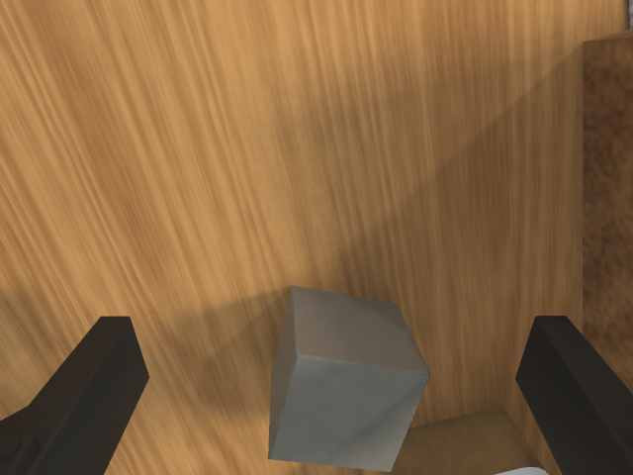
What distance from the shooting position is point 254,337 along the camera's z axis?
0.15 metres

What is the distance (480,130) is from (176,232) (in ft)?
0.34

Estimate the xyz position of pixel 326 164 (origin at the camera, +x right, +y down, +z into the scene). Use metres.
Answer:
(0.003, -0.023, 0.132)

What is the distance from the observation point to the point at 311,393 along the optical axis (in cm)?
11.6

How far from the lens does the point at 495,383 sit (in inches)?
6.76

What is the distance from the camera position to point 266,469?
0.591 ft

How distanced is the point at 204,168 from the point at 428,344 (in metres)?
0.11

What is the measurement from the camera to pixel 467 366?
0.17 meters

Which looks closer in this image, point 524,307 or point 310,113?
point 310,113

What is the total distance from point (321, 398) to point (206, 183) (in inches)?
2.92

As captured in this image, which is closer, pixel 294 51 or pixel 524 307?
pixel 294 51

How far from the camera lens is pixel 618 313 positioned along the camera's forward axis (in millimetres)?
140

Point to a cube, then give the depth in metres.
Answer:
(343, 382), 0.116 metres

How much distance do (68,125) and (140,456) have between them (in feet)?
0.44

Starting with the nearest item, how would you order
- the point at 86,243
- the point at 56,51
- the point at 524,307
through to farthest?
1. the point at 56,51
2. the point at 86,243
3. the point at 524,307

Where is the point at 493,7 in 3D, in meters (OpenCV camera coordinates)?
(0.051, -0.066, 0.119)

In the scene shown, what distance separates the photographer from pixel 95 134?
12.3 centimetres

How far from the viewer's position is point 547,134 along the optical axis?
0.13m
